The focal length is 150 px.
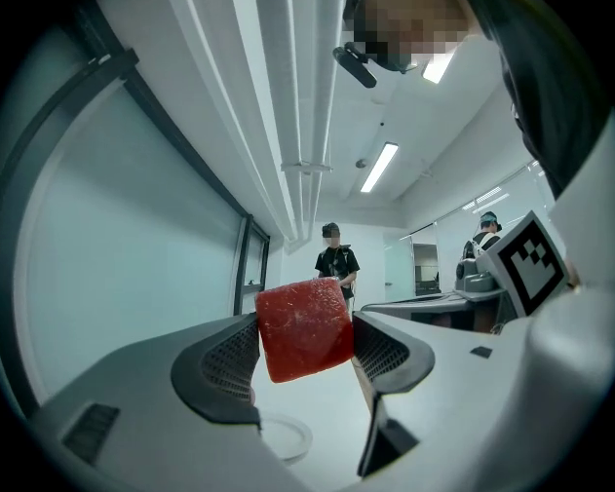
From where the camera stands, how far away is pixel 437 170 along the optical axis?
7.761 feet

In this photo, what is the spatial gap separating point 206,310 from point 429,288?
13.250ft

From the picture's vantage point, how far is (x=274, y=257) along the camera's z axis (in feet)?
8.134

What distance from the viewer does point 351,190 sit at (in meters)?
3.638

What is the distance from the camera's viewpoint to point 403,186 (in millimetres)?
3254

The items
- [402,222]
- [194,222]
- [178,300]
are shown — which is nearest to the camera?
[178,300]

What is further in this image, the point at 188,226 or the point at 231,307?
the point at 231,307

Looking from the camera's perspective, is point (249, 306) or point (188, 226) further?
point (249, 306)

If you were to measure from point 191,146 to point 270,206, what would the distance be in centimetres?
98.0

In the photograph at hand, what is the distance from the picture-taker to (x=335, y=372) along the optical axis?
418mm

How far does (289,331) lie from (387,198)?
4.654m

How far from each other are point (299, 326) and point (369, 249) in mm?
3765

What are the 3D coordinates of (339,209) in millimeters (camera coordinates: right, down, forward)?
(845, -951, 3762)

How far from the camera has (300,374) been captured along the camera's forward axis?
0.094 m

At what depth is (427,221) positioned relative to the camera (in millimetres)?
2910

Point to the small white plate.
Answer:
[283,438]

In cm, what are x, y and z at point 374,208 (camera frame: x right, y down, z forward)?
(186.5, -105.6, 381.3)

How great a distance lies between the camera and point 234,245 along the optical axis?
4.826 ft
